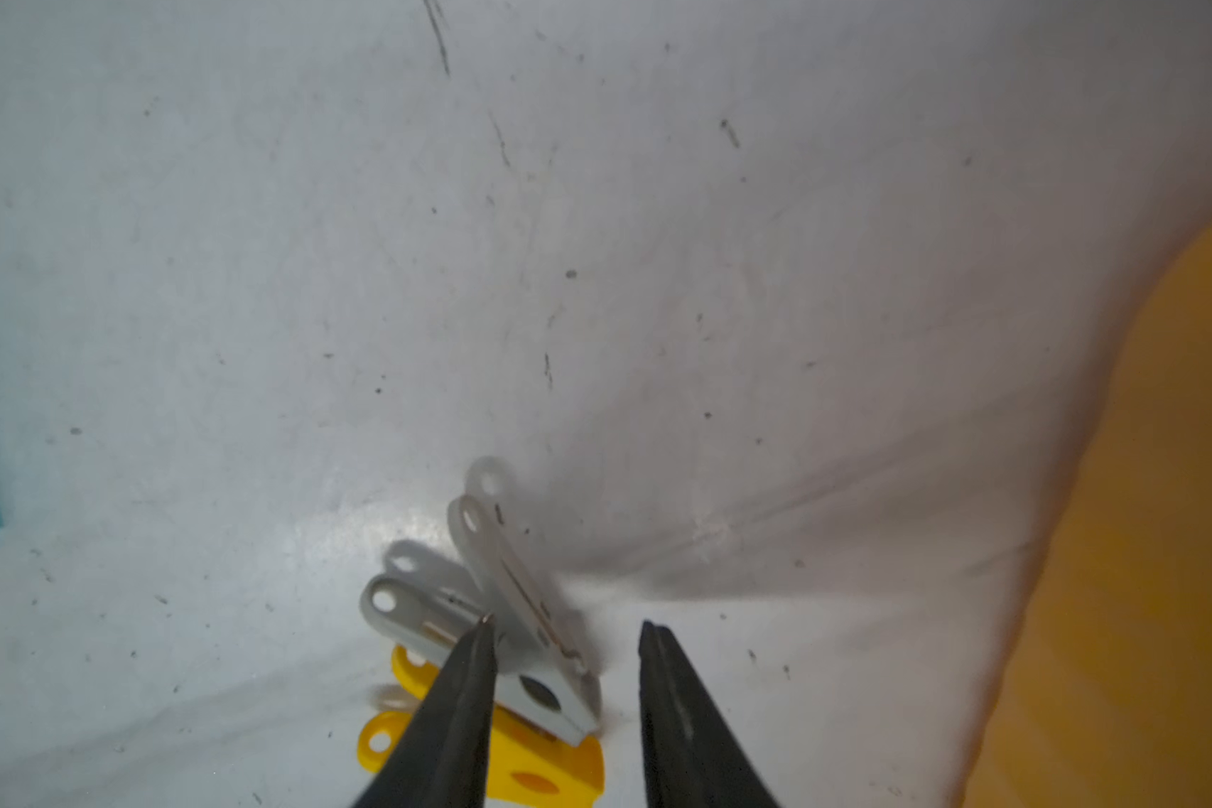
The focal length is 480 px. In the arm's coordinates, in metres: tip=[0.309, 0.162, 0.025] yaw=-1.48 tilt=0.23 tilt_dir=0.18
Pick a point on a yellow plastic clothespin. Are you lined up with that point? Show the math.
Yellow plastic clothespin: pixel (538, 772)
Where the gripper would land: (574, 610)
Offset right in the picture: about -0.008 m
Offset up in the picture: about -0.031 m
Picture right, in the arm's axes = (cos(yaw), sin(yaw)) = (cos(-1.48), sin(-1.48)) = (0.091, -0.996)
Picture up, in the arm's axes = (-sin(yaw), cos(yaw)) = (0.996, 0.091)
Move = offset right * picture right + offset up * picture up = -0.008 * (0.091, -0.996) + (-0.031) * (0.996, 0.091) = (-0.032, 0.005) m
Goal = tip + move = (0.309, 0.162) + (-0.032, 0.005) = (0.277, 0.167) m
Length of the move = sqrt((-0.032)^2 + 0.005^2) = 0.032 m
Lined up (within 0.02 m)? 0.032 >= 0.02, so no
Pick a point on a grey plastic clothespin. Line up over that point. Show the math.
Grey plastic clothespin: pixel (518, 582)
Where the gripper would land: (574, 610)
Offset right in the picture: about -0.012 m
Offset up in the picture: about 0.009 m
Picture right, in the arm's axes = (cos(yaw), sin(yaw)) = (cos(-1.48), sin(-1.48)) = (0.091, -0.996)
Picture up, in the arm's axes = (-sin(yaw), cos(yaw)) = (0.996, 0.091)
Move = offset right * picture right + offset up * picture up = -0.012 * (0.091, -0.996) + 0.009 * (0.996, 0.091) = (0.008, 0.013) m
Goal = tip + move = (0.309, 0.162) + (0.008, 0.013) = (0.317, 0.175) m
Length of the move = sqrt(0.008^2 + 0.013^2) = 0.015 m
Lined up to begin with (within 0.02 m)? 0.015 < 0.02, so yes
